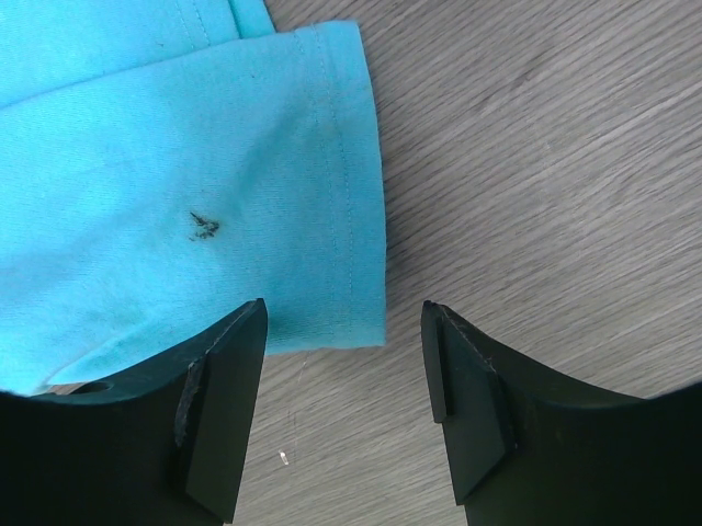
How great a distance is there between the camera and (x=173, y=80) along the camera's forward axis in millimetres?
144

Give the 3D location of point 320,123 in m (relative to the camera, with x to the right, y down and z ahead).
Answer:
(-0.011, -0.047, 0.146)

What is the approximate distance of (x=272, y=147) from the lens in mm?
149

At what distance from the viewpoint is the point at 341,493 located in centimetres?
20.1

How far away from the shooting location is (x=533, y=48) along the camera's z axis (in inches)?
5.24

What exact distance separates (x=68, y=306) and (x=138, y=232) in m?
0.046

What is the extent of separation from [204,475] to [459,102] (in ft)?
0.422

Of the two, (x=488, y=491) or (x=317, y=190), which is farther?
(x=317, y=190)

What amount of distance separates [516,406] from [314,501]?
0.169 meters

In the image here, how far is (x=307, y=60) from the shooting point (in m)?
0.139

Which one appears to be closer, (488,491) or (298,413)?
(488,491)

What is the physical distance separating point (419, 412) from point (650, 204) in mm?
117

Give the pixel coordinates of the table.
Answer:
[527,164]

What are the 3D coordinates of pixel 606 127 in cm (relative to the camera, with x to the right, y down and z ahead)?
(8.2, -4.4, 13.8)

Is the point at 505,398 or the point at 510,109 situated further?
the point at 510,109

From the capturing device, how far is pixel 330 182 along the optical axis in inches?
5.97

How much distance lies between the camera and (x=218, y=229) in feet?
0.522

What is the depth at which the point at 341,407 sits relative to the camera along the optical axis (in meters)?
0.185
